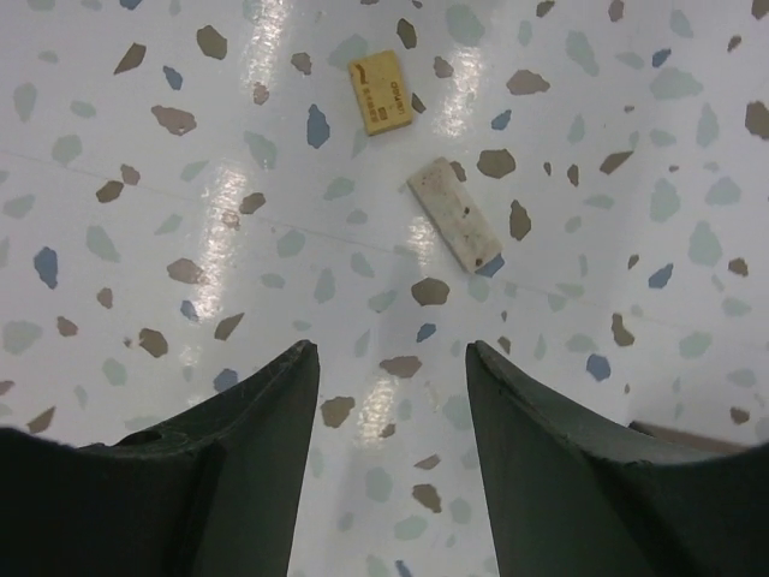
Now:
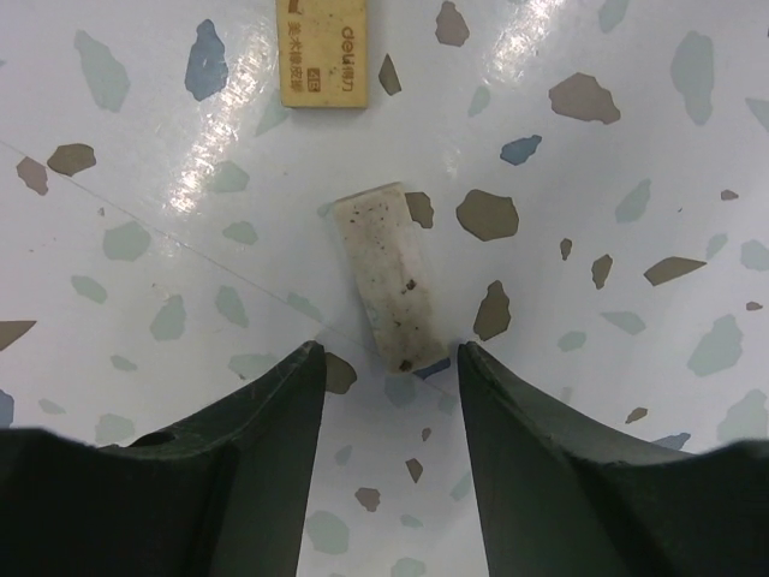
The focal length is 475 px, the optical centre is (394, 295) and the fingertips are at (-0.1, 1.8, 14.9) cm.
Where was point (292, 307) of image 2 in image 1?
[398, 254]
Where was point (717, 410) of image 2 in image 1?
[683, 240]
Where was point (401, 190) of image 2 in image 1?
[445, 159]
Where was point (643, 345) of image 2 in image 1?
[617, 214]
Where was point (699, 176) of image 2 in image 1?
[607, 103]
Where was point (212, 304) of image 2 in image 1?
[349, 268]
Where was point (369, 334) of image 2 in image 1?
[450, 252]
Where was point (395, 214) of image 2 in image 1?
[446, 173]
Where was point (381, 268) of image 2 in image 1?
[447, 206]
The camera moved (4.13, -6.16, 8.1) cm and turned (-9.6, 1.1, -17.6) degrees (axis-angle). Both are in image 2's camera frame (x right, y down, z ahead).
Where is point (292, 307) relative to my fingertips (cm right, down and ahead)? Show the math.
Same point in image 1: (398, 254)
Lens distortion: small
Without the rotation = (398, 254) rotated by (9.6, -1.1, 17.6) degrees = (414, 175)
Disparity in y = 175 - 307 = -132 px
Pixels from centre = 175 - 295 = -120 px
Depth = (focal length * move down - pixels from centre * move ahead) / disparity = (475 * (-6.16) - (-120) * 8.1) / (-132) = (-2926 - (-972)) / (-132) = -1954 / (-132) = 14.8 cm
Right of the camera = (x - centre x) * depth / focal length = (292 - 394) * 14.8 / 475 = -3.2 cm
Down from the camera = (y - centre y) * depth / focal length = (307 - 295) * 14.8 / 475 = 0.4 cm
Offset = (right, down, depth) - fingertips = (-3.2, 0.4, 14.8) - (-0.1, 1.8, 14.9) = (-3.1, -1.4, -0.1) cm
Between the fingers? maybe
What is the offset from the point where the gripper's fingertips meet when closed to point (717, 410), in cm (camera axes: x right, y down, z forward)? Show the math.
Same point in image 1: (683, 240)
Lens distortion: small
Without the rotation = (683, 240) rotated by (9.6, -1.1, 17.6) degrees = (691, 250)
Disparity in y = 250 - 410 = -160 px
Pixels from centre = 250 - 295 = -45 px
Depth = (focal length * move down - pixels from centre * move ahead) / disparity = (475 * (-6.16) - (-45) * 8.1) / (-160) = (-2926 - (-364.5)) / (-160) = -2561.5 / (-160) = 16.0 cm
Right of the camera ≈ 11.1 cm
Down from the camera ≈ 4.0 cm
Offset = (right, down, depth) - fingertips = (11.1, 4.0, 16.0) - (-0.1, 1.8, 14.9) = (11.2, 2.2, 1.1) cm
Between the fingers? no
